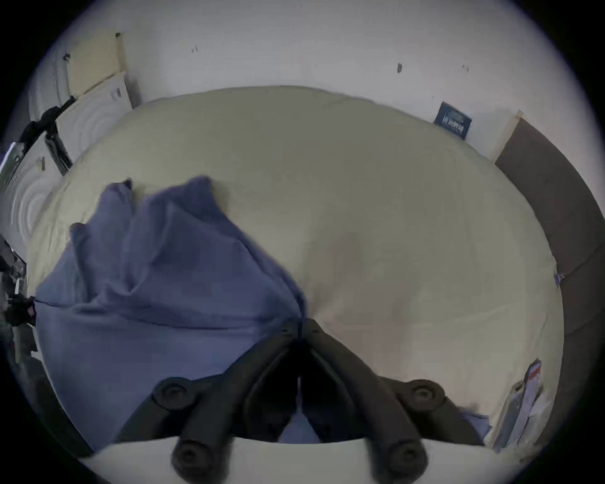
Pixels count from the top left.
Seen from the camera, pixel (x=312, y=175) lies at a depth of 20 cm.
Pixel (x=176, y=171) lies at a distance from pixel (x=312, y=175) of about 19 cm.
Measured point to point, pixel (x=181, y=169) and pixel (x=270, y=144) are 14 cm apart.
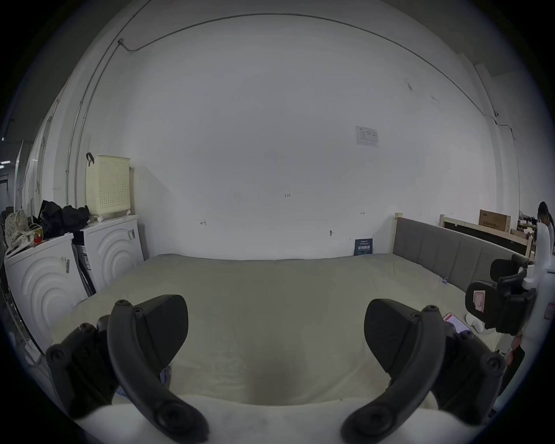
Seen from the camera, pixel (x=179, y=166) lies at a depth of 108 cm.
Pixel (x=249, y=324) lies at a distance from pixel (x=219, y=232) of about 79 cm.
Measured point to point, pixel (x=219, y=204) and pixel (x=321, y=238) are 79 cm apart.
